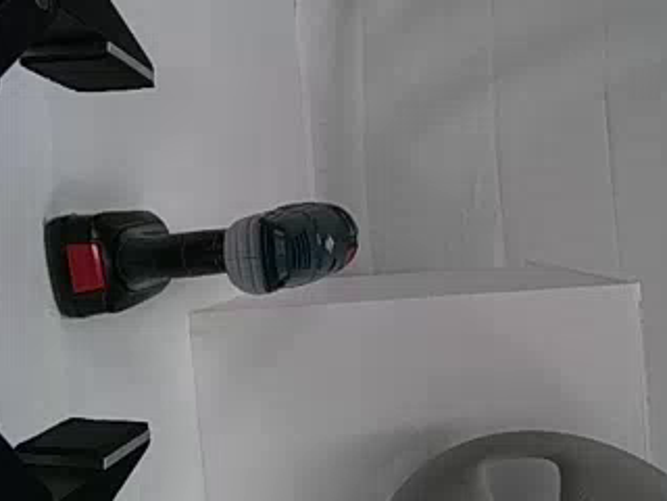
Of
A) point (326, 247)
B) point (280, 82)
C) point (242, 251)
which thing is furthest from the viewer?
point (280, 82)

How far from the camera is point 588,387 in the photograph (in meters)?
0.369

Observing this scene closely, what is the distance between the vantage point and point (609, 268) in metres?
0.888

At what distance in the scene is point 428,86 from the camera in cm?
94.8

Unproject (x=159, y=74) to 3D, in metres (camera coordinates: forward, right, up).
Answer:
(0.433, -0.161, 0.164)

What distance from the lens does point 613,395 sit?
1.196 feet

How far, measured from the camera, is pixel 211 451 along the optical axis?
43.3cm

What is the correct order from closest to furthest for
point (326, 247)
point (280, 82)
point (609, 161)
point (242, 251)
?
point (242, 251) < point (326, 247) < point (280, 82) < point (609, 161)

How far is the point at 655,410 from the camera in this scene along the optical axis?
2.869 feet

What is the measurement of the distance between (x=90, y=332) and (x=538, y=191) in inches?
33.89

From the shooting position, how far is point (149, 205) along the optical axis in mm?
393

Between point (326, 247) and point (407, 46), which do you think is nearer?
point (326, 247)

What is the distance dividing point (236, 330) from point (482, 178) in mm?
685

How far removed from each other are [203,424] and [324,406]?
0.390ft

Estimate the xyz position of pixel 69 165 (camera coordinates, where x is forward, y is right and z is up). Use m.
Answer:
(0.310, -0.173, 0.056)

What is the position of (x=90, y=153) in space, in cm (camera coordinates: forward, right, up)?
(33.0, -17.1, 6.8)

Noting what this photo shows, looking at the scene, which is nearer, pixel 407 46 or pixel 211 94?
pixel 211 94

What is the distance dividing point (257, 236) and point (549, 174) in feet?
2.776

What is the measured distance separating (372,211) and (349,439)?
2.040ft

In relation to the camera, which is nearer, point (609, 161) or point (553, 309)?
point (553, 309)

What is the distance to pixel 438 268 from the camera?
0.949m

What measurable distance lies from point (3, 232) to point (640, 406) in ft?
1.556

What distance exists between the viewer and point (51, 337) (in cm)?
28.2
